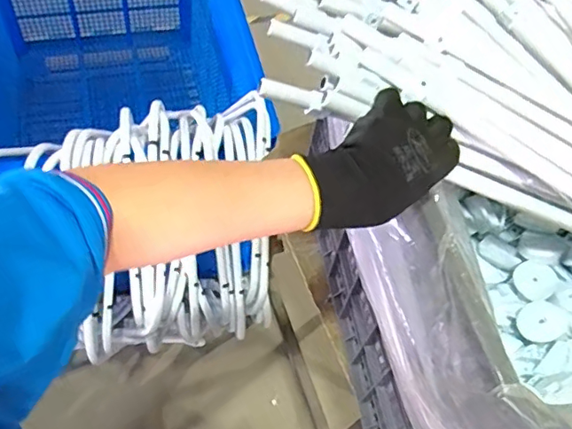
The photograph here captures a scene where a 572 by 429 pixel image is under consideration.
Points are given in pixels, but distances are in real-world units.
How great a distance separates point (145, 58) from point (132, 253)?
6.348 ft

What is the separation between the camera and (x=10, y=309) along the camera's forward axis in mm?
259

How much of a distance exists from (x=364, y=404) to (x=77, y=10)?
5.897 feet

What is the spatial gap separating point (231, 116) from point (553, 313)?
2.574ft

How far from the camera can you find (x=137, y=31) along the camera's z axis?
208.4cm

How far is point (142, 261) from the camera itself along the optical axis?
1.224 feet

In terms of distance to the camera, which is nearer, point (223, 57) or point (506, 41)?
point (506, 41)

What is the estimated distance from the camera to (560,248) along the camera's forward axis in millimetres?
659

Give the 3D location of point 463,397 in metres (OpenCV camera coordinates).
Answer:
(0.154, 0.161, 0.463)

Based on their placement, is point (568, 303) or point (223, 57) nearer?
point (568, 303)

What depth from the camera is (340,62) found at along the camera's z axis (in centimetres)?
53.0

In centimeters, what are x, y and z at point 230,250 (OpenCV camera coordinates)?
(-10.9, 7.0, 99.4)

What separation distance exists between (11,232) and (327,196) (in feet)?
0.726

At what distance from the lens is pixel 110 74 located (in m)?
2.097

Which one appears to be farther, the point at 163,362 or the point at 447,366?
the point at 163,362

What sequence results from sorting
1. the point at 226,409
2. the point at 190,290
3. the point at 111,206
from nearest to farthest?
1. the point at 111,206
2. the point at 190,290
3. the point at 226,409

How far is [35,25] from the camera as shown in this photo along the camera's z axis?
192.2cm

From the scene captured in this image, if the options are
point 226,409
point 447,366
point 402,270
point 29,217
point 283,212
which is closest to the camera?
point 29,217

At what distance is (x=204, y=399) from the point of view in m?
1.412

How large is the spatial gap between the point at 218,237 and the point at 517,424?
0.273 m

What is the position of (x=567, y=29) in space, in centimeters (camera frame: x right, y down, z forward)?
(34.2, -22.3, 70.9)

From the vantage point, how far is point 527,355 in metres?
0.589

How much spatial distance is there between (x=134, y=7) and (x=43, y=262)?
1.960m
